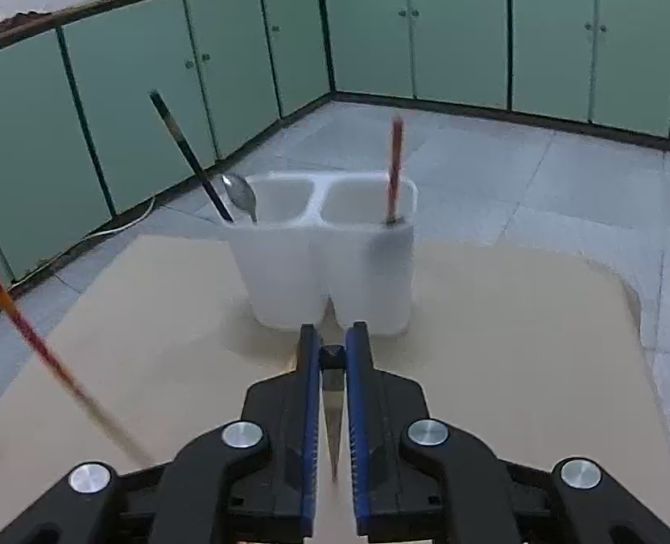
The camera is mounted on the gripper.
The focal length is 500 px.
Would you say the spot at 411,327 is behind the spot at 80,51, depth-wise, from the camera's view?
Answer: no
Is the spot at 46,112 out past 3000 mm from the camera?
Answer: no
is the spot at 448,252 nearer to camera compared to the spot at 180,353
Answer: no
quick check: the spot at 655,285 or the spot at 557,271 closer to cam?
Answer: the spot at 557,271
